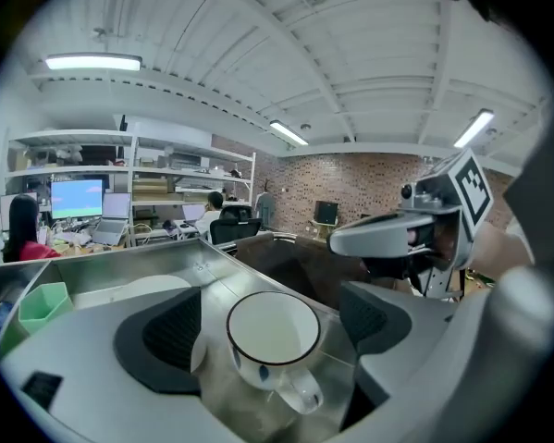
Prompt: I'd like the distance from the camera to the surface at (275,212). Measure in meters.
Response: I'd estimate 4.637 m.

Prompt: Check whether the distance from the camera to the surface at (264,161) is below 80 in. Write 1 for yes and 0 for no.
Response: 0

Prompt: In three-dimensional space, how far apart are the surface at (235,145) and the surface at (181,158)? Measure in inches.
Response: About 79.2 in.

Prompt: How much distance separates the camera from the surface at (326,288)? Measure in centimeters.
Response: It's about 45.2 cm away.

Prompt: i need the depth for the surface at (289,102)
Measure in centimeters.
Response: I'd say 196.4 cm.

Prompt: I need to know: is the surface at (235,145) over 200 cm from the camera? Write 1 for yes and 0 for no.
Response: 1

